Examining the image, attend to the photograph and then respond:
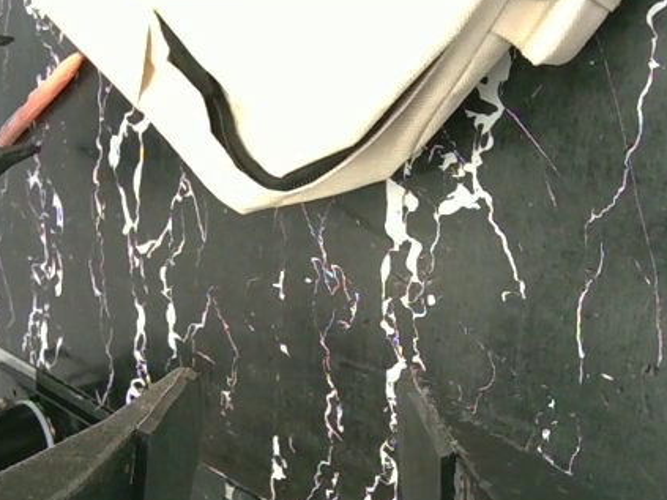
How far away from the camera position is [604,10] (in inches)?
8.28

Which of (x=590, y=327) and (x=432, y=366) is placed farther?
(x=432, y=366)

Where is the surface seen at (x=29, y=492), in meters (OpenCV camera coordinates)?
(-0.035, 0.028, 0.077)

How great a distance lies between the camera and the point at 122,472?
0.09 meters

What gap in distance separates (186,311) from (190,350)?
24mm

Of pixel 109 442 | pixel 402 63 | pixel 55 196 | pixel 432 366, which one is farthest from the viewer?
pixel 55 196

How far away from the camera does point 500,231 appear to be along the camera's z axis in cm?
27.3

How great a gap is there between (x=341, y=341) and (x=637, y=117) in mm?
167

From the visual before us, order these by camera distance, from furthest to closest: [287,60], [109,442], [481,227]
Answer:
[481,227] > [287,60] > [109,442]

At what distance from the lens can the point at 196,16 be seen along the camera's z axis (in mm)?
275

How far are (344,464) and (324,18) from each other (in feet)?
0.71

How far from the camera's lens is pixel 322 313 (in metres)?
0.34

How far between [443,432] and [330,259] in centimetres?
23.5

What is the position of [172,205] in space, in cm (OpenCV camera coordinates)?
(-9.5, -2.6, 40.9)

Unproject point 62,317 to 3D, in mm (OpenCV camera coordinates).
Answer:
(-206, 52, 515)

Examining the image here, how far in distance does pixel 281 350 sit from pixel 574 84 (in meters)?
0.20

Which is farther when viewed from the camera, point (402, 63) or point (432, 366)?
point (432, 366)

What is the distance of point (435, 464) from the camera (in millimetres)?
93

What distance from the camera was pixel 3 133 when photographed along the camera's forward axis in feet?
1.69

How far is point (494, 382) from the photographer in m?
0.28

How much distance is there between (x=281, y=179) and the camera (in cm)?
23.8

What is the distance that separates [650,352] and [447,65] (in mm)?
124

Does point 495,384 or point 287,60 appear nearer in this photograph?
point 287,60
